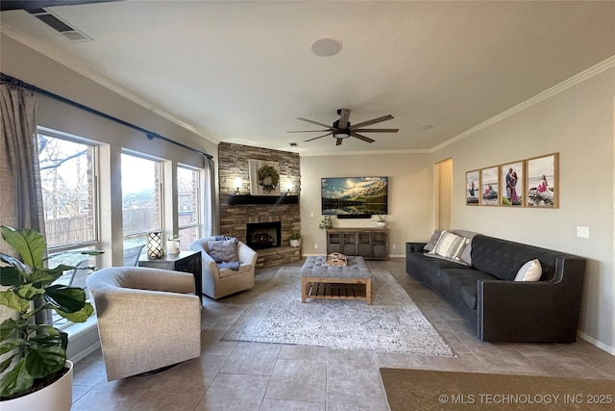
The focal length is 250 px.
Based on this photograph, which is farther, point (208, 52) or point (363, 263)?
point (363, 263)

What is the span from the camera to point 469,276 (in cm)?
325

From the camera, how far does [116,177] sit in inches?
113

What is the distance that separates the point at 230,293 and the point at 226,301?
0.17m

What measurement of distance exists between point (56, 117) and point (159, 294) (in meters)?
1.79

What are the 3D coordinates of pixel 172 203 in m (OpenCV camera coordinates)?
(-2.13, -0.03, 3.96)

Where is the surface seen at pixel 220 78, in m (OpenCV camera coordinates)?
(-0.89, -1.30, 2.58)

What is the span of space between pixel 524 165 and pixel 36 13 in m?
5.03

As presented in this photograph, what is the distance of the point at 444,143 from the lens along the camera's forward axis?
5.64m

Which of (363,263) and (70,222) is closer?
(70,222)

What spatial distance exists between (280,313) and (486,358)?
222cm

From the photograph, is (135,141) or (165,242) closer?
(135,141)

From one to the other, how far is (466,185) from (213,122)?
4.66 m

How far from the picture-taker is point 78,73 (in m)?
2.39

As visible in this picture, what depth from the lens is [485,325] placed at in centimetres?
254

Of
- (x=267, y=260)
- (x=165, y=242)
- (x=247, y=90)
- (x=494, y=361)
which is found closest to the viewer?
(x=494, y=361)

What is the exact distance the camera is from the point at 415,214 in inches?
252

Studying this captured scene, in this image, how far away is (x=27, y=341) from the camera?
4.75ft

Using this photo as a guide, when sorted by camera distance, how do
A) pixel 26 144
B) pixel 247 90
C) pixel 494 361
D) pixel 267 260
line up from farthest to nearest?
pixel 267 260, pixel 247 90, pixel 494 361, pixel 26 144

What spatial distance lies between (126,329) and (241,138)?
394 cm

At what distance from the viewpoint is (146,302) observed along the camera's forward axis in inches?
77.9

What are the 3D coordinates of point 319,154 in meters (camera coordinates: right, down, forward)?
(0.32, -1.34, 6.59)

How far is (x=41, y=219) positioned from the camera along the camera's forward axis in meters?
1.93
